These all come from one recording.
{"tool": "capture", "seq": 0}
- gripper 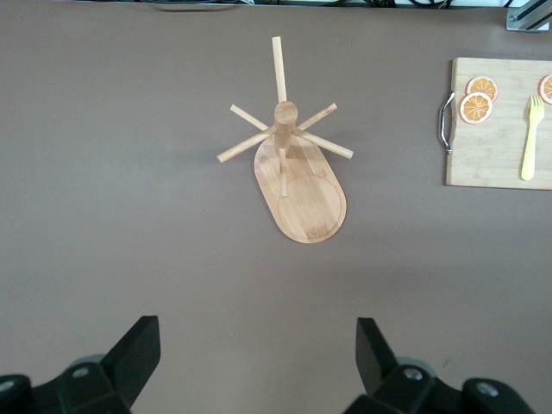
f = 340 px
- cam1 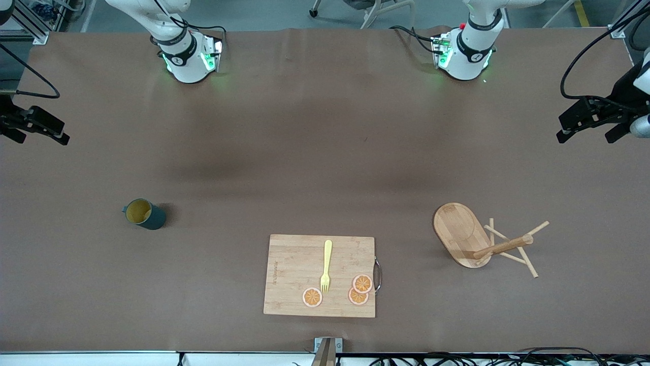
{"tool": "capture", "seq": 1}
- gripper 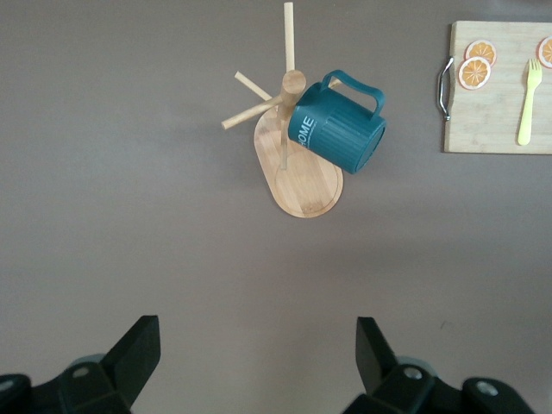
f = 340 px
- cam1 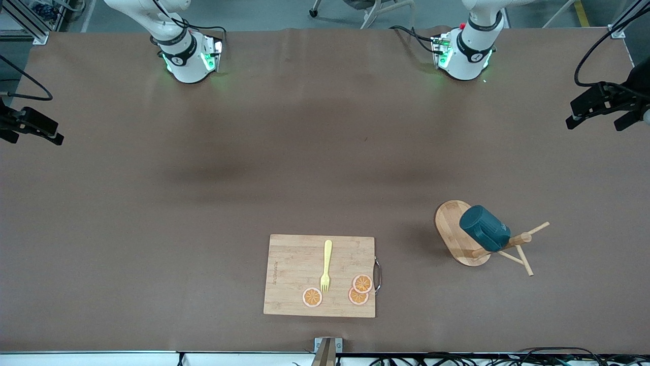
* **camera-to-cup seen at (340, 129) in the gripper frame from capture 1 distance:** 38.3 centimeters.
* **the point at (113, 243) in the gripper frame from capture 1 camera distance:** 63.7 centimeters.
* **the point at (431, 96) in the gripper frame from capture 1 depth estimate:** 63.6 centimeters.
